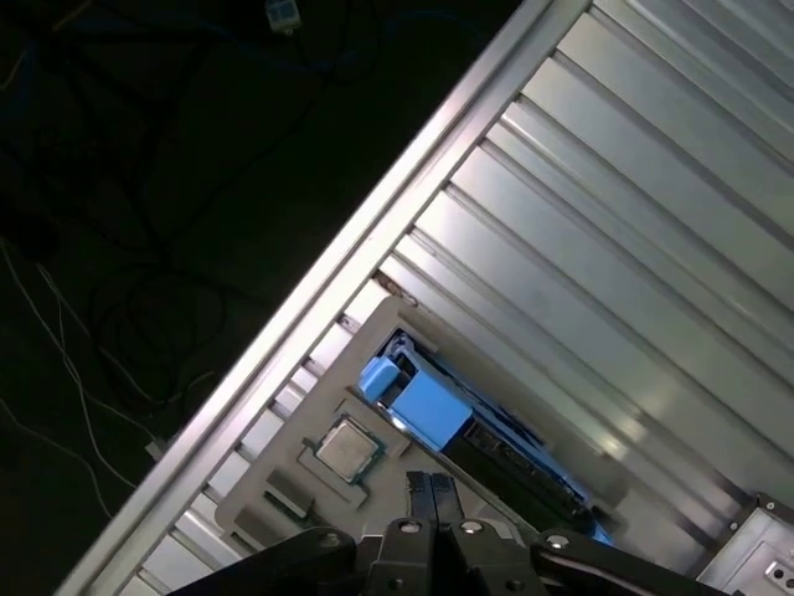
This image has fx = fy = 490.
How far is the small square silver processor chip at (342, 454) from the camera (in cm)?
33.3
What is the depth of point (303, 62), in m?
1.168
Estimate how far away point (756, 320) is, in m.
0.343
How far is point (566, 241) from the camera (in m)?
0.346
